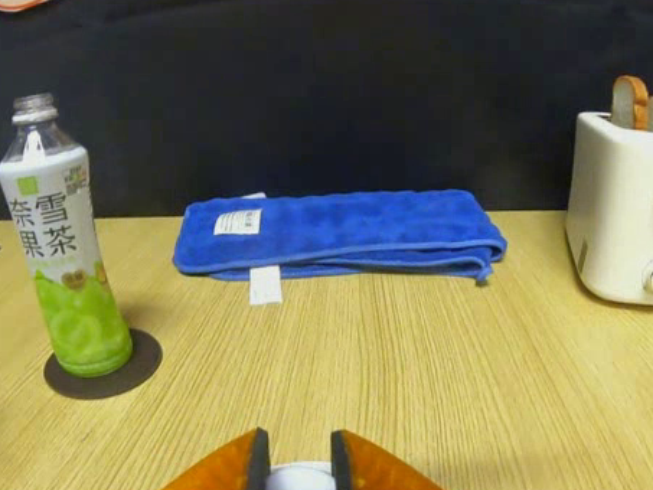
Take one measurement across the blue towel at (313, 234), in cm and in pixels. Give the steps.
Real size ~ 39.7 cm
Edges: (181, 233), (502, 236)
Size in pixels = sqrt((502 - 181)**2 + (236 - 233)**2) = 321 px
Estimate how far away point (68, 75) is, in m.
0.61
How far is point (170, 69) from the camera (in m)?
0.59
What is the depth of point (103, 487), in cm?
20.9
